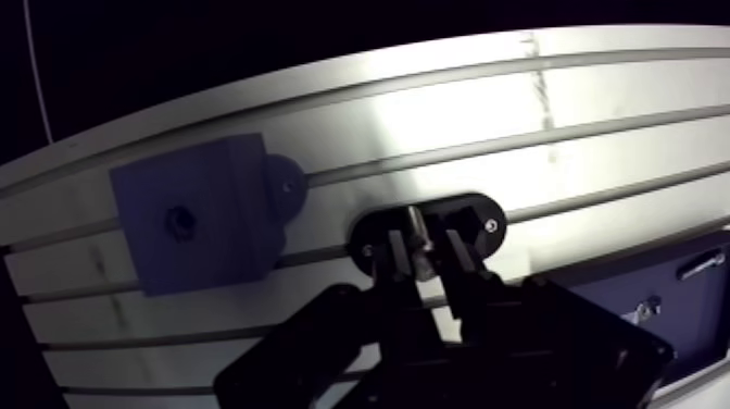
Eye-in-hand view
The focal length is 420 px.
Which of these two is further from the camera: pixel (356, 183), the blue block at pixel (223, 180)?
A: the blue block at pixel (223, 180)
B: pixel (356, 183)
B
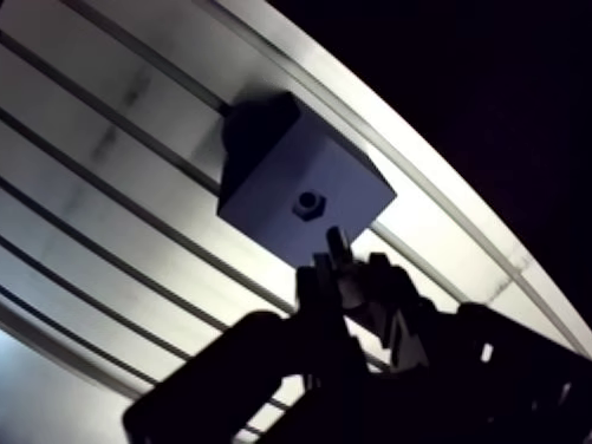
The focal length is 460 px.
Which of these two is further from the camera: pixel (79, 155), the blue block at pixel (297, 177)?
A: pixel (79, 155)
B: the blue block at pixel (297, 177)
A
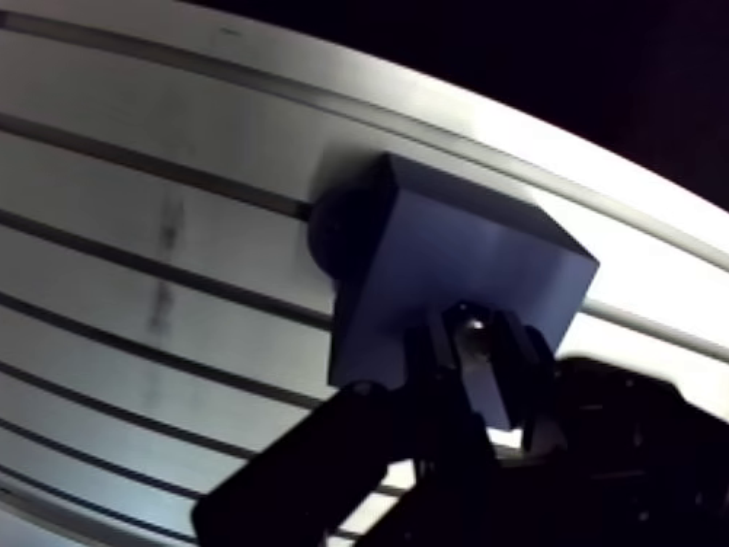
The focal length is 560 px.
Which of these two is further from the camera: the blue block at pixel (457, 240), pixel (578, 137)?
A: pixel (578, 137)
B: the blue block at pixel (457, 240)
A
